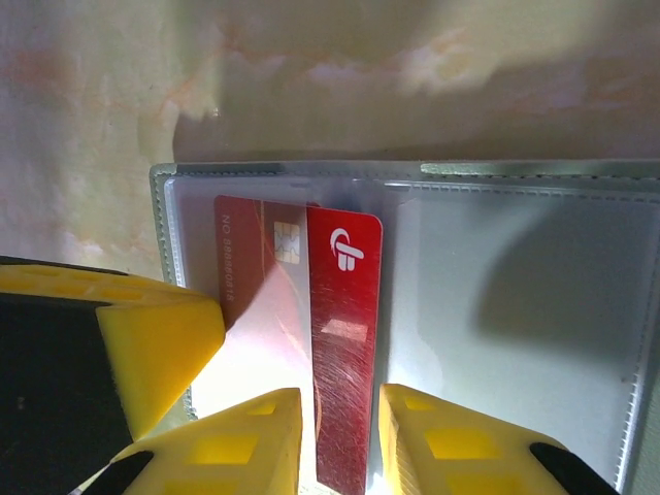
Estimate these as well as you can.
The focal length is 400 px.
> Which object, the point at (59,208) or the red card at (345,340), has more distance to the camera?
the point at (59,208)
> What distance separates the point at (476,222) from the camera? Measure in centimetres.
8.4cm
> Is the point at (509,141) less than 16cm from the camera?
yes
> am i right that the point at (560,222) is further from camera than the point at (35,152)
no
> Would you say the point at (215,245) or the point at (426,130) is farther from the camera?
the point at (215,245)
